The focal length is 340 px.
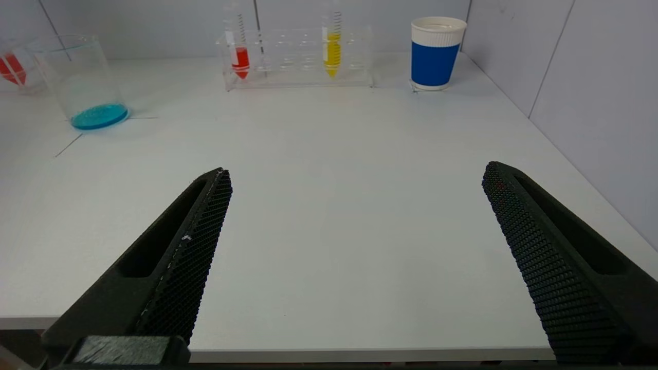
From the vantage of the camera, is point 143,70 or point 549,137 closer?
point 549,137

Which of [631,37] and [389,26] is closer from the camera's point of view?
[631,37]

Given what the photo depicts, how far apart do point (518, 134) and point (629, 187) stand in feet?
0.452

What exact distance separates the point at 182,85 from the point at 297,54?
0.758 feet

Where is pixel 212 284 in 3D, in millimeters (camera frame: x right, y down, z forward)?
(-90, 72, 251)

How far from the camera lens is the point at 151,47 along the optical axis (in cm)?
66.7

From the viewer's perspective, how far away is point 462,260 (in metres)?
0.261

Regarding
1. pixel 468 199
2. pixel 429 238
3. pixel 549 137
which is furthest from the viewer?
pixel 549 137

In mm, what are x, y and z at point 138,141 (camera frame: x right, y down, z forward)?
(-243, -60, 418)

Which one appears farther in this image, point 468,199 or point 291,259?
point 468,199

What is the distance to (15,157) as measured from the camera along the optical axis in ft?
1.297

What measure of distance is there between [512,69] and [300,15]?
386 millimetres

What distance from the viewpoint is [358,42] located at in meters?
0.578

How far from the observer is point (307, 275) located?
0.836 ft

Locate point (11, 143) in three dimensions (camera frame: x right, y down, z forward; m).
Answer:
(-0.409, -0.059, 0.424)

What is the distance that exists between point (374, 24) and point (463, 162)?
40.0cm

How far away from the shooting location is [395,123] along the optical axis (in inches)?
17.19

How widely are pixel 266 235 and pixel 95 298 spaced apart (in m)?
0.220

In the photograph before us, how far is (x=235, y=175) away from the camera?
1.170 ft

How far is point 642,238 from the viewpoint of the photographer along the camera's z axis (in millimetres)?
275

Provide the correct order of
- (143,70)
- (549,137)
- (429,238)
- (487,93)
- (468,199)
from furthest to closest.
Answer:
1. (143,70)
2. (487,93)
3. (549,137)
4. (468,199)
5. (429,238)

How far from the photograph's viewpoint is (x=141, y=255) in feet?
0.272

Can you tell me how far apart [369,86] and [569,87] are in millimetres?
267
